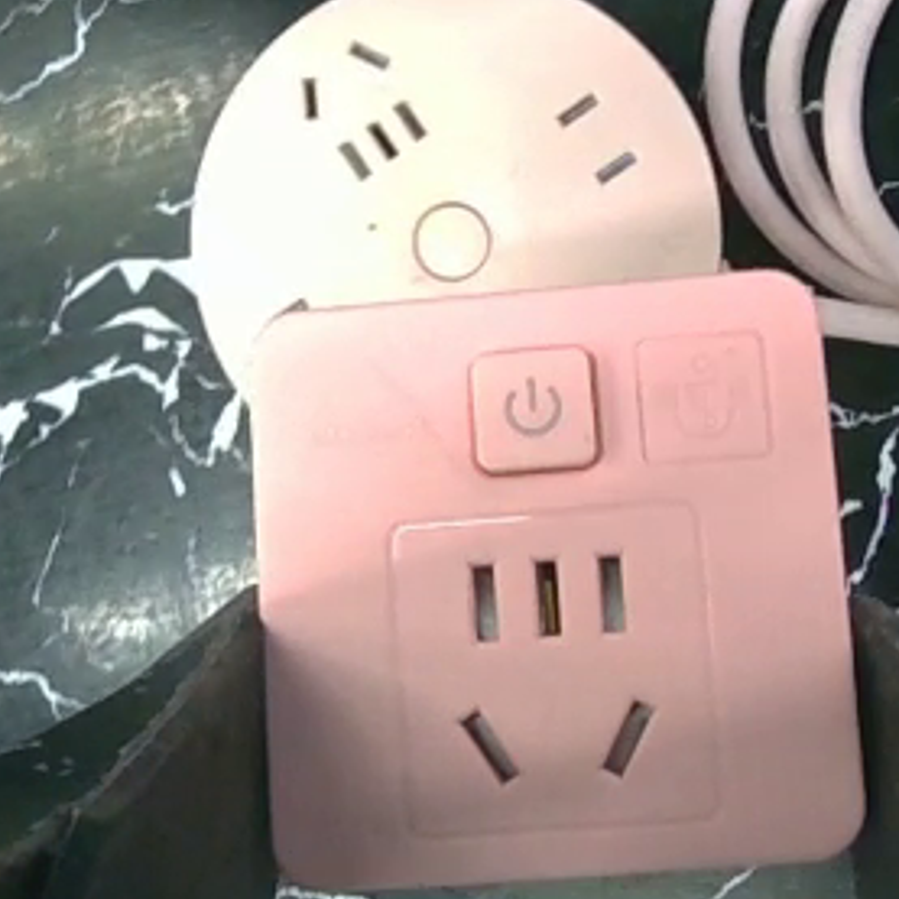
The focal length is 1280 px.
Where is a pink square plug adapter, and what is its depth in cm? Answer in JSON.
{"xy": [553, 556], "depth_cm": 12.7}
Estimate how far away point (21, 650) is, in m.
0.280
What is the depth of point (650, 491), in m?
0.127
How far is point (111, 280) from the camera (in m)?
0.272
